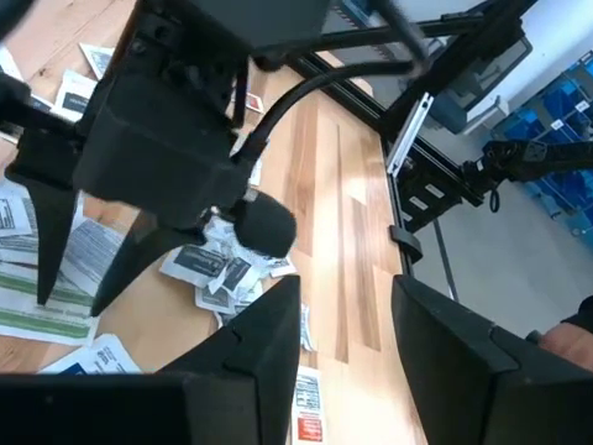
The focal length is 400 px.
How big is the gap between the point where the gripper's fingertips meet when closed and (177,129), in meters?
0.09

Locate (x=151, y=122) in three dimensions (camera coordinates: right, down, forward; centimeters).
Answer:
(-5.2, -3.6, 14.5)

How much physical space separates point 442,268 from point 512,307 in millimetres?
697

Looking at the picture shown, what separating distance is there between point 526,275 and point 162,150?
11.799 ft

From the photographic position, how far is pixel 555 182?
182.30 inches

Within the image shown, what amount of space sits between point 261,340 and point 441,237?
2688 mm

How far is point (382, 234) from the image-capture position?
517 mm

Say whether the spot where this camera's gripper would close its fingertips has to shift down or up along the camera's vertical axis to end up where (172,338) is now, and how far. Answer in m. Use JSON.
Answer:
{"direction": "down", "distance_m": 0.057}

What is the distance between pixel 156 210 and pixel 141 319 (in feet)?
0.43

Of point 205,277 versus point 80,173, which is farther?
point 205,277

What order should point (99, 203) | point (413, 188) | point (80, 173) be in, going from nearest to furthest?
point (80, 173)
point (99, 203)
point (413, 188)

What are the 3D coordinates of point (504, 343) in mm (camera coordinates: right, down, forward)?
(35, 21, 66)

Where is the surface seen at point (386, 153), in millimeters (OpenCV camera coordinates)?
(153, -117, 679)

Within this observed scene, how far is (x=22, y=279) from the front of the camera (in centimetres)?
23.4

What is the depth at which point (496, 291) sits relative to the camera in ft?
8.61

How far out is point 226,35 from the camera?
0.13 m

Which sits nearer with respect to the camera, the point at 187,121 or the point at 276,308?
the point at 276,308

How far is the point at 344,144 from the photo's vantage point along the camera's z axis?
0.60 meters

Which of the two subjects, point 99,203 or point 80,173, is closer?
point 80,173

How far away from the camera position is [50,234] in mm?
201

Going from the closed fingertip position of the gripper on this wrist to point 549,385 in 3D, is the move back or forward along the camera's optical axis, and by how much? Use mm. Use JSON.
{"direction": "back", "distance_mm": 63}

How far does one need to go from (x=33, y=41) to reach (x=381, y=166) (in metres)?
0.47

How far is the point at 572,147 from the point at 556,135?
4.01 meters

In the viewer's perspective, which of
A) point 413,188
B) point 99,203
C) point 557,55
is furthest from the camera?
point 557,55

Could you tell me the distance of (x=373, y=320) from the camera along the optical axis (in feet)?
1.33

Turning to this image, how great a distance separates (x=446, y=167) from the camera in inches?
30.77

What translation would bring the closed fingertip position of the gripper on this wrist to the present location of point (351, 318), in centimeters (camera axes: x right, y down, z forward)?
(3.9, 7.3, 27.6)
